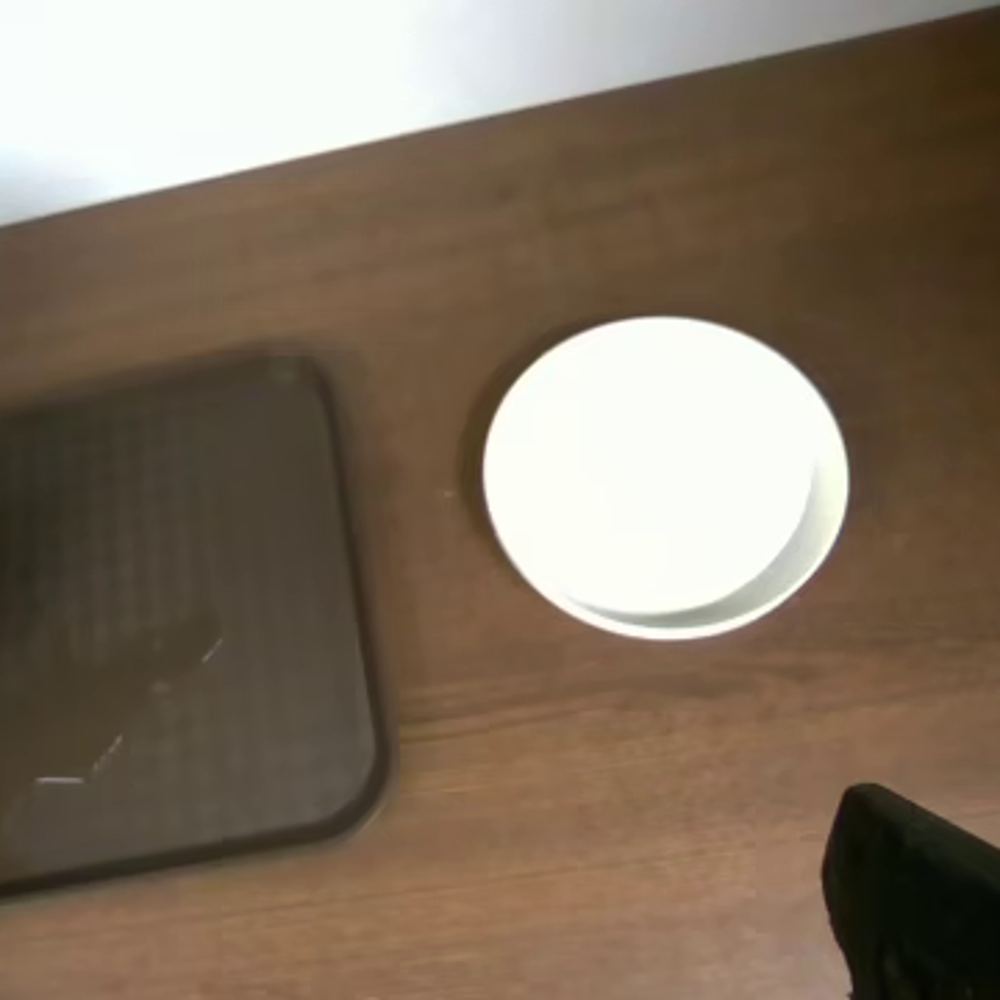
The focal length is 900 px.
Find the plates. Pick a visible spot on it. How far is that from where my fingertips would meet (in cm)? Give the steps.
Where the fingertips would meet: pixel (390, 827), depth ≈ 9.5 cm
Plates: pixel (665, 476), depth ≈ 50.4 cm
Forward = object depth - fingertip depth = 50.4 - 9.5 = 40.9 cm
Right of the fingertips ≈ 15.3 cm
Down from the fingertips ≈ -4.6 cm
Distance = sqrt(forward^2 + right^2 + down^2) = sqrt(40.9^2 + 15.3^2 + (-4.6)^2) = 43.9 cm
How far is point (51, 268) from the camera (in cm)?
64.4
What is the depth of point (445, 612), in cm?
49.6
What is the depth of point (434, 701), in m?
0.476
